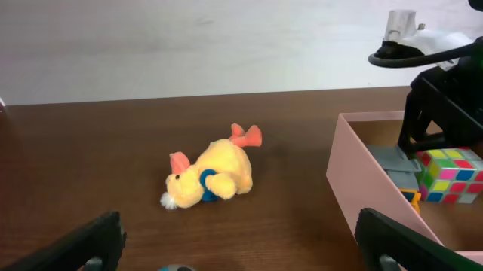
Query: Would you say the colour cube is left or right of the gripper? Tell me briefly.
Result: Right, judging by the image.
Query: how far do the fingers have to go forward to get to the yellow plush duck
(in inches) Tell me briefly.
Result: 6.8 inches in the pointing direction.
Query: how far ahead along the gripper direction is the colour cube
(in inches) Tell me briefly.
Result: Approximately 6.6 inches.
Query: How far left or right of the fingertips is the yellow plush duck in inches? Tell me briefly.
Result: From here, 1.7 inches to the left.
